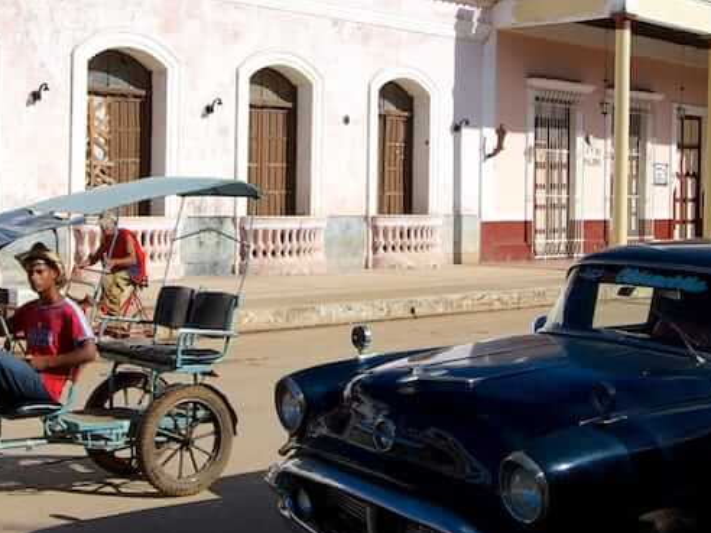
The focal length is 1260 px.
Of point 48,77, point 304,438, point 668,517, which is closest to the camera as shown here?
point 668,517

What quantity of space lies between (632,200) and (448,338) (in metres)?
13.9

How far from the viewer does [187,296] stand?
766 centimetres

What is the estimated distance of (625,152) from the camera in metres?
21.5

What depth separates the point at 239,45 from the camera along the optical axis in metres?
18.6

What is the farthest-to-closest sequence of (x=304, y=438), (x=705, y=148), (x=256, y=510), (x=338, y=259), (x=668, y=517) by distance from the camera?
(x=705, y=148) → (x=338, y=259) → (x=256, y=510) → (x=304, y=438) → (x=668, y=517)

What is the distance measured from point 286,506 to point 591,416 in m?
1.30

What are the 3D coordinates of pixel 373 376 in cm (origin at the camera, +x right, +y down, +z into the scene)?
(7, 42, 494)

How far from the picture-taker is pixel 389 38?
68.5 ft

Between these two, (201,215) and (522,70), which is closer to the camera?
(201,215)

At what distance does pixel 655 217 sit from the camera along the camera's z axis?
2703cm

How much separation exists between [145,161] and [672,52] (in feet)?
43.5

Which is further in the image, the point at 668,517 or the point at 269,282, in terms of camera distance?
the point at 269,282

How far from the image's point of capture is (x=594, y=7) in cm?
2107

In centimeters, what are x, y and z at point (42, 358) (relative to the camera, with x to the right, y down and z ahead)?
(-157, 46, 631)

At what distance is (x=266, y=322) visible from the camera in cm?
1423

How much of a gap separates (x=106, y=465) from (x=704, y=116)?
23.5 m

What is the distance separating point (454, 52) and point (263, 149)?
4427 mm

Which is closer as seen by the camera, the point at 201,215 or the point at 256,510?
the point at 256,510

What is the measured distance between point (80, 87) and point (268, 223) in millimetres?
3648

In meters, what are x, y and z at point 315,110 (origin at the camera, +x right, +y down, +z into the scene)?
(-0.63, -2.45, 19.77)

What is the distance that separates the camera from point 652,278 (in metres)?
5.51

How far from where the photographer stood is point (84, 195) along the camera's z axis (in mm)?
7790
